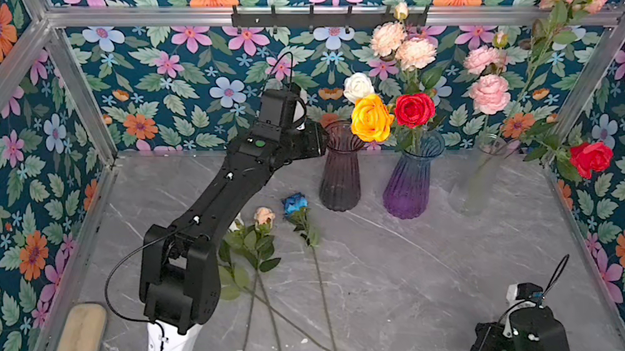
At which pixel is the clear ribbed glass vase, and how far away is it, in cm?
(481, 179), 102.7 cm
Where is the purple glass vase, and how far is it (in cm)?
(407, 190), 102.0 cm
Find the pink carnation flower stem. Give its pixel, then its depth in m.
(490, 88), 0.874 m
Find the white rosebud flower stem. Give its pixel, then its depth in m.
(357, 85), 0.744 m
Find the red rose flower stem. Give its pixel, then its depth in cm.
(579, 162), 71.4 cm
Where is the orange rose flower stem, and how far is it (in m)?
(372, 120), 0.700 m
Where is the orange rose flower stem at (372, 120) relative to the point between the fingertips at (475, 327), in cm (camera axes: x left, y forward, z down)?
20.6, -12.7, -35.4
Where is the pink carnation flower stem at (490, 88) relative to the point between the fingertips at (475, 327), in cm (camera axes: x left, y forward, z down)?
-4.5, 4.8, -44.2
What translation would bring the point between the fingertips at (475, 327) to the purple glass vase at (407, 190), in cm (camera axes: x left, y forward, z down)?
8.0, 19.3, -24.9
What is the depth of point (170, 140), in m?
1.227
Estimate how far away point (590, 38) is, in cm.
100.2
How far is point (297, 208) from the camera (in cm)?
105.4
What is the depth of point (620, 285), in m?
0.984
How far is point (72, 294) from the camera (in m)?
0.999
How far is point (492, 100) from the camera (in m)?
0.872
